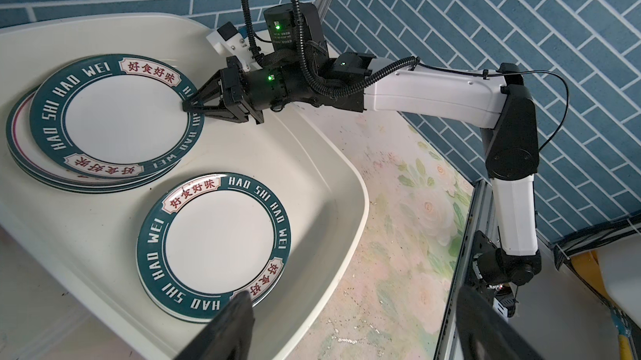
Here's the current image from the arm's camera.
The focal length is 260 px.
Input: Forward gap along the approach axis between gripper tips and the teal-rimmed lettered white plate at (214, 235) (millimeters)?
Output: 211 mm.
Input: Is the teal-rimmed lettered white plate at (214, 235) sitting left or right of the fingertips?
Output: Left.
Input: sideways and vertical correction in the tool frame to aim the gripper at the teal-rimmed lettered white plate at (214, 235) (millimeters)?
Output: Left by 186 mm; down by 169 mm.
